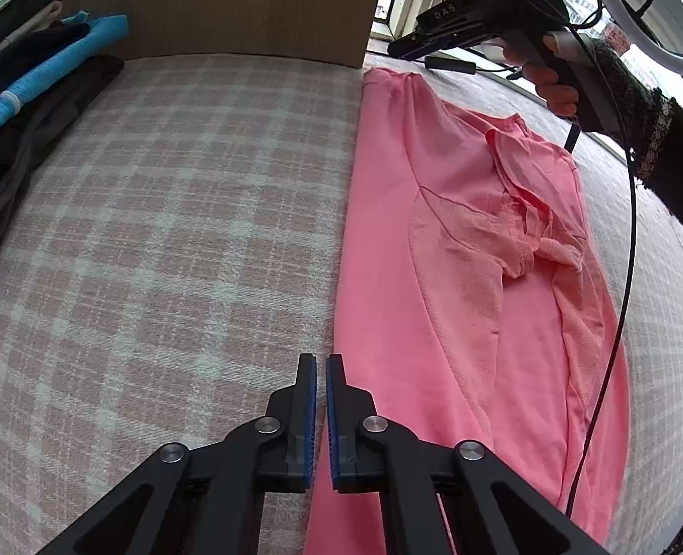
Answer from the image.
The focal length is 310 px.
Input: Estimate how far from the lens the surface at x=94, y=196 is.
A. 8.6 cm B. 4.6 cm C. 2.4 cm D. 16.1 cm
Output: D
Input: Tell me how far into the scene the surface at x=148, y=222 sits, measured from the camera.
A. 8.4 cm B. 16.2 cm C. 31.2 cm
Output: B
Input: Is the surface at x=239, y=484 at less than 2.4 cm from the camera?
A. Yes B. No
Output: B
